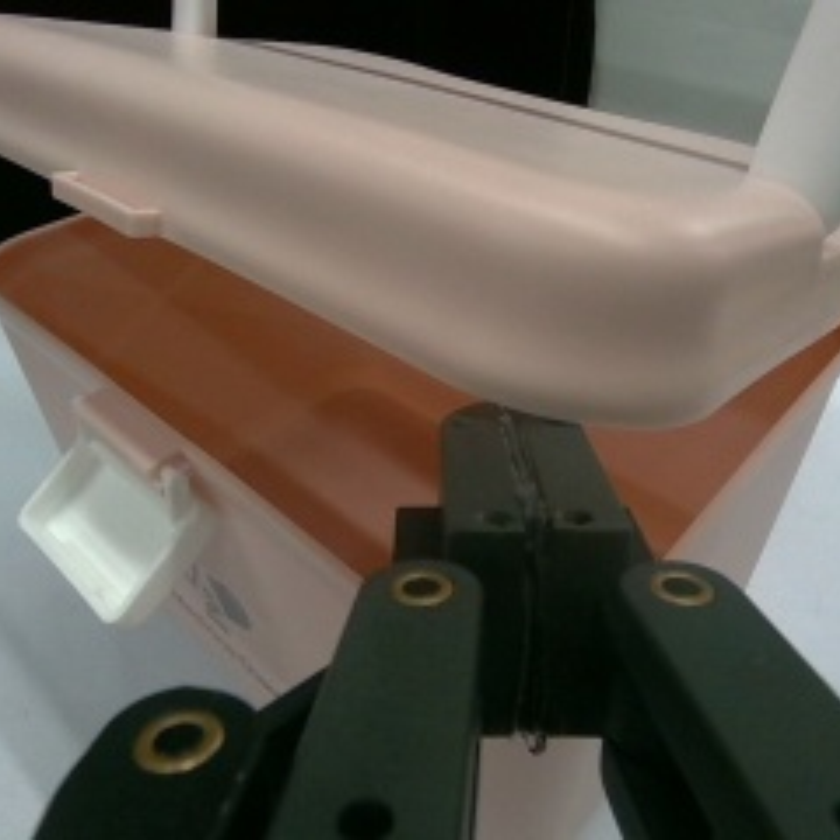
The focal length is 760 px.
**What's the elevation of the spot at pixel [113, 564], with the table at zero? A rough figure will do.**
10 centimetres

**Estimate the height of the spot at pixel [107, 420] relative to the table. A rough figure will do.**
13 centimetres

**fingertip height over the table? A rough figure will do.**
16 centimetres

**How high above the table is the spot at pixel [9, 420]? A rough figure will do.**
0 centimetres

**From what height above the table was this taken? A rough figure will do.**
24 centimetres

